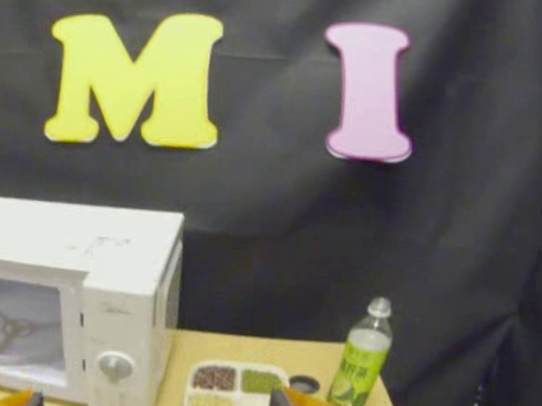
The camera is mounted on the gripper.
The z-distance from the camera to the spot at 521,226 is 905 mm.
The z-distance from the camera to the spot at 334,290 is 922 mm.
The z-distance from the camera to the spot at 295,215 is 884 mm.
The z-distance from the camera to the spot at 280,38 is 833 mm.
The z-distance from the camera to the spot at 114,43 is 815 mm.
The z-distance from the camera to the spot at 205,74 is 839 mm.
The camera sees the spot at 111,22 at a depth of 804 mm.
